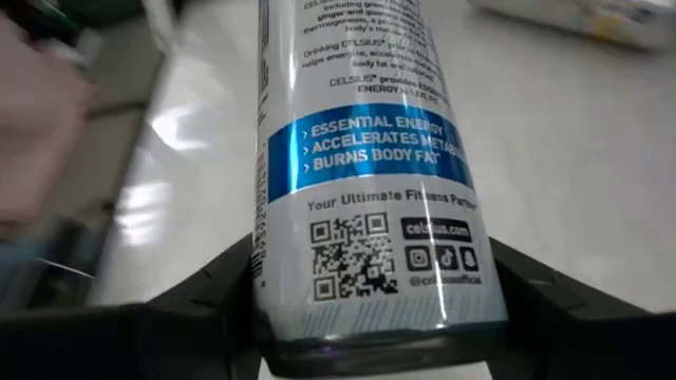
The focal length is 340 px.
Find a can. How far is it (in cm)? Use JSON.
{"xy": [378, 293], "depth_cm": 5.9}
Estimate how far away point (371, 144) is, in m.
0.069
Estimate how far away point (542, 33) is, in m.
0.294
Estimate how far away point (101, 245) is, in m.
0.290
